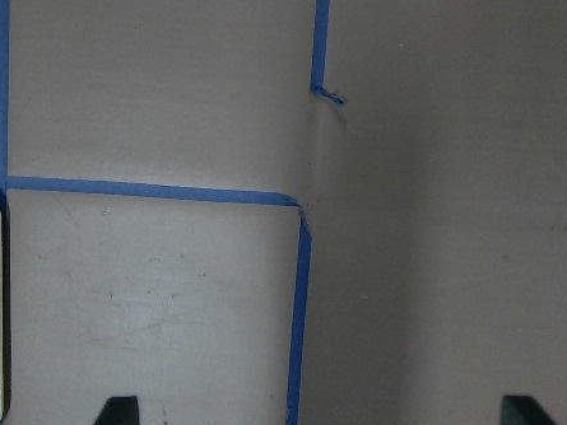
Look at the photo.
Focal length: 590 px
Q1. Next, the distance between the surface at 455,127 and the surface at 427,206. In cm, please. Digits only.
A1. 6.5

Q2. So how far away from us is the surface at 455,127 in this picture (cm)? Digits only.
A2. 45.6

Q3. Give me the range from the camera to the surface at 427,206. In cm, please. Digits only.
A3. 46.4

